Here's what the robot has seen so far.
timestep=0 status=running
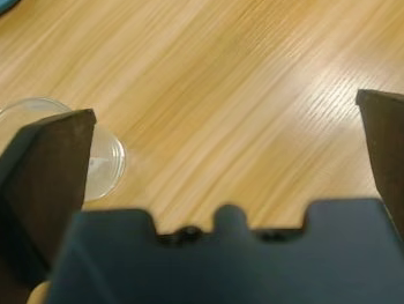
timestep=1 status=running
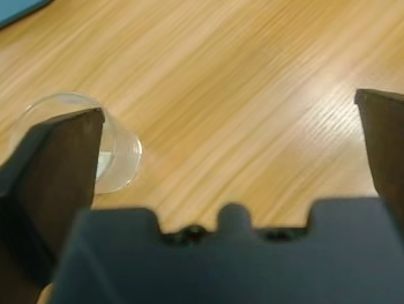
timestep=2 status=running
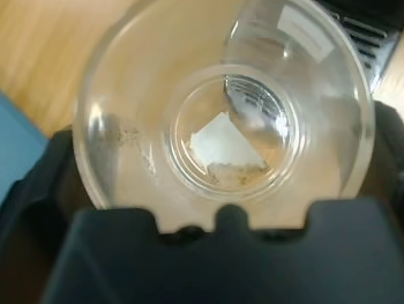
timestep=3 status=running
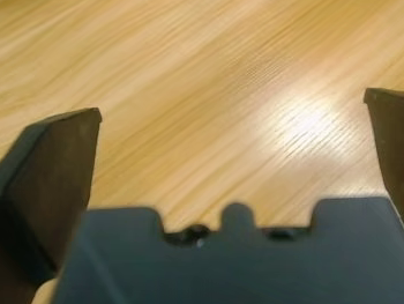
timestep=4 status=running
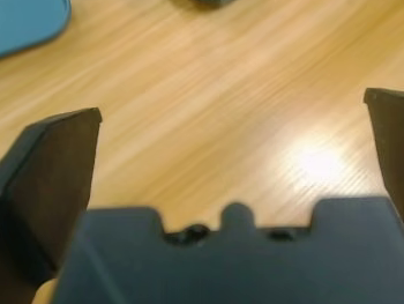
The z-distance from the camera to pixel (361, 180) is 31 centimetres.
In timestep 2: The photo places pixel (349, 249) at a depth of 5 centimetres.
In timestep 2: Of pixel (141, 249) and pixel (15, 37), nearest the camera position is pixel (141, 249).
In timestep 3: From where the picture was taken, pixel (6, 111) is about 29 centimetres away.
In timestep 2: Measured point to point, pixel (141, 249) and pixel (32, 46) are 25 centimetres apart.
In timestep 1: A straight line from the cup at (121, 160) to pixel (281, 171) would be 14 centimetres long.
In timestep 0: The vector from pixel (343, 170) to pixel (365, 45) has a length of 12 centimetres.
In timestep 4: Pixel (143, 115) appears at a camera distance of 32 centimetres.
